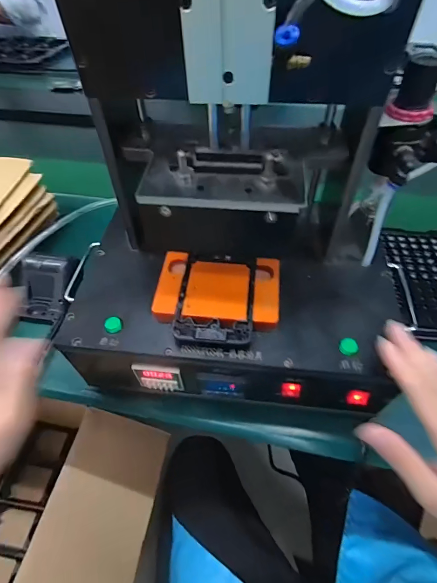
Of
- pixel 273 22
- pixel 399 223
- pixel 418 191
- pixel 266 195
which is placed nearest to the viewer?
pixel 273 22

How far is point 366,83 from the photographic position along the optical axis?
0.228m

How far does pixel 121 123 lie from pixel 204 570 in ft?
1.846

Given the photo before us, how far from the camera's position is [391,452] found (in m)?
0.245

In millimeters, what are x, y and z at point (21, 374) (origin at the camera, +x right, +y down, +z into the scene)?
(-147, 62, 247)

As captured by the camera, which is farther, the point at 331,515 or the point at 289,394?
the point at 331,515

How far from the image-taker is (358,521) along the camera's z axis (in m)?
0.530

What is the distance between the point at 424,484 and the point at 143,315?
26.2 cm

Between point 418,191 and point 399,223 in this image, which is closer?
point 418,191

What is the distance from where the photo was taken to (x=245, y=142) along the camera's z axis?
0.843 ft

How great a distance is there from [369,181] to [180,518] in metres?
0.585

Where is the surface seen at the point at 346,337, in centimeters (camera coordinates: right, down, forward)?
(11.6, 4.2, 30.3)

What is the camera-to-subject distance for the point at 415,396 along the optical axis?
246 millimetres

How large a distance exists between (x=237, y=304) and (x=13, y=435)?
20.5cm

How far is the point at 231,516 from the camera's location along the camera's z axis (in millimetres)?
541

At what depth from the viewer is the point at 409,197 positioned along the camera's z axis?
136.1cm

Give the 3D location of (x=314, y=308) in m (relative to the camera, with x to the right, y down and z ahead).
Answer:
(0.095, 0.017, 0.331)

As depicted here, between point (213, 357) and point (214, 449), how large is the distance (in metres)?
0.452

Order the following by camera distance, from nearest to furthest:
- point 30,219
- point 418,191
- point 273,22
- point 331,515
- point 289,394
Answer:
1. point 273,22
2. point 289,394
3. point 30,219
4. point 331,515
5. point 418,191

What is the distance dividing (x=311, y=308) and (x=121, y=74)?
0.263m

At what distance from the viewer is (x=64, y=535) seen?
0.511 meters

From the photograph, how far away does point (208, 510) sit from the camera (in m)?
0.554

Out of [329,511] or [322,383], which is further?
[329,511]
